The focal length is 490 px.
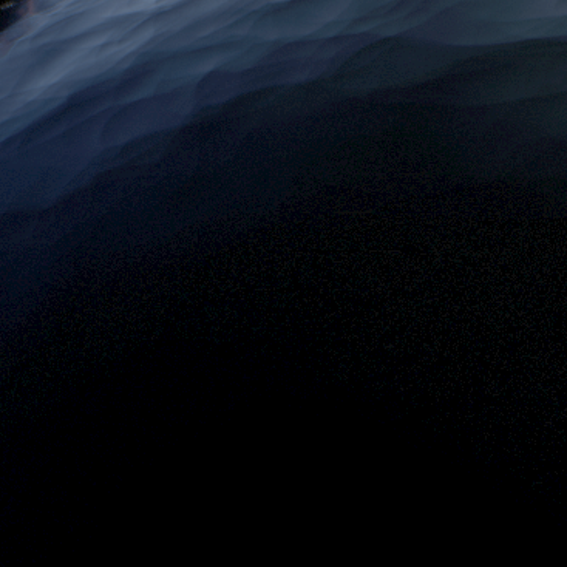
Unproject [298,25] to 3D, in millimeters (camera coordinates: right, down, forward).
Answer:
(527, -10335, 21506)

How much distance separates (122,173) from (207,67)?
681 centimetres

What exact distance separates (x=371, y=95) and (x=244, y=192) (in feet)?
18.1

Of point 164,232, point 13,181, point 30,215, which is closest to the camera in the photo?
point 164,232

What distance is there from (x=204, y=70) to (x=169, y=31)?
18.3 ft

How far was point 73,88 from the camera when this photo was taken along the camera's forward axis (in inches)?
875

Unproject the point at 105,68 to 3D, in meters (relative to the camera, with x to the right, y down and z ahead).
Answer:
(-8.03, -9.46, 22.96)

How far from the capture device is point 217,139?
16.7 meters

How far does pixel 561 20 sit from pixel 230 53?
11.6 meters

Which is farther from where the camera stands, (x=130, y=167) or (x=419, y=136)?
(x=130, y=167)

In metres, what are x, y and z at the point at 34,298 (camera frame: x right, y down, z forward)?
(-6.73, 0.44, 13.01)

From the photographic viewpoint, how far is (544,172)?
12.4 metres

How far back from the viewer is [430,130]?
574 inches

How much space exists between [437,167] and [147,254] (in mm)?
7931

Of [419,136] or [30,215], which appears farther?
[30,215]

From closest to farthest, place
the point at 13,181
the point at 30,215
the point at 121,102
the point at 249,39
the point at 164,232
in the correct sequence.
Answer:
the point at 164,232
the point at 30,215
the point at 13,181
the point at 121,102
the point at 249,39

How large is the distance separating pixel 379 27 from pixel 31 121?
14.3m

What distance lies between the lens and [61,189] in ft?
54.8

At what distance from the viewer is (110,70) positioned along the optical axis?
22.7 meters

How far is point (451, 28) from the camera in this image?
18436 millimetres

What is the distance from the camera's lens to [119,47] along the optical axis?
24496 mm

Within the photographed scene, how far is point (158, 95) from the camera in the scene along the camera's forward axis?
19973mm

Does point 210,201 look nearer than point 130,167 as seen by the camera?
Yes
